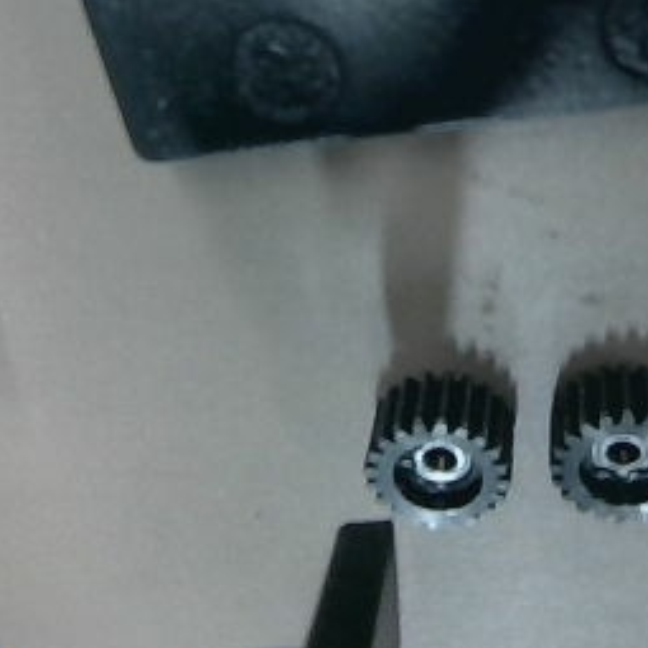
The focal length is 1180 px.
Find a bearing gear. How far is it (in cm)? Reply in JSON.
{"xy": [440, 438], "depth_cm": 16.8}
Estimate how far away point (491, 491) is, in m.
0.172
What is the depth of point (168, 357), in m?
0.176
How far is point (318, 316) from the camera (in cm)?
17.1
